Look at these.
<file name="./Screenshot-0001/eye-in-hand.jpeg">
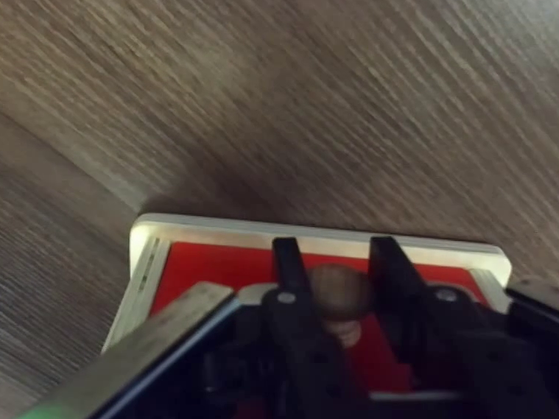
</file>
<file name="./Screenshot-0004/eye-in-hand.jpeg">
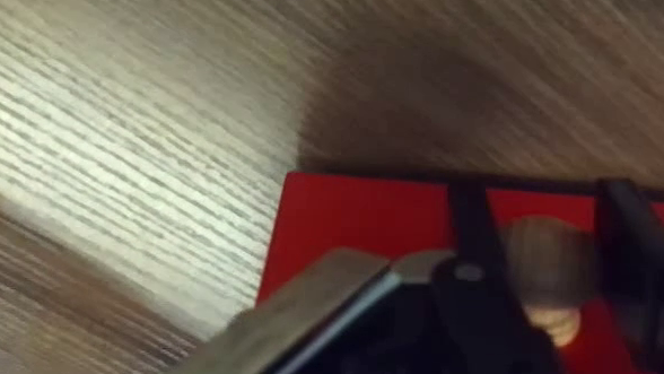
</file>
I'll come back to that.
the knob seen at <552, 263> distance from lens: 15.6 cm.
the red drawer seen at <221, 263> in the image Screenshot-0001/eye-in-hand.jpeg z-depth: 19.6 cm.
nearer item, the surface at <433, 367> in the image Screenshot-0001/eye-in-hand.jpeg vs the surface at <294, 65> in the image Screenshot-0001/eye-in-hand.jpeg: The surface at <433, 367> in the image Screenshot-0001/eye-in-hand.jpeg.
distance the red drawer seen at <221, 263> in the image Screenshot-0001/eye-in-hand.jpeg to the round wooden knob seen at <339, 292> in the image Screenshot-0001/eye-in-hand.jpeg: 5.4 cm.
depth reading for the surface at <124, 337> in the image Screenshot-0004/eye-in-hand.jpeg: 27.1 cm.
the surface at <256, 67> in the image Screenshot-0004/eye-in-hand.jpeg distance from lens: 20.7 cm.
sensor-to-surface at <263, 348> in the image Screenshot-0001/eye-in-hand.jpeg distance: 12.0 cm.
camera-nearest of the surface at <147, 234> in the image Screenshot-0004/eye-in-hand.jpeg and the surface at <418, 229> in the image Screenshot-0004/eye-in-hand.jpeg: The surface at <418, 229> in the image Screenshot-0004/eye-in-hand.jpeg.
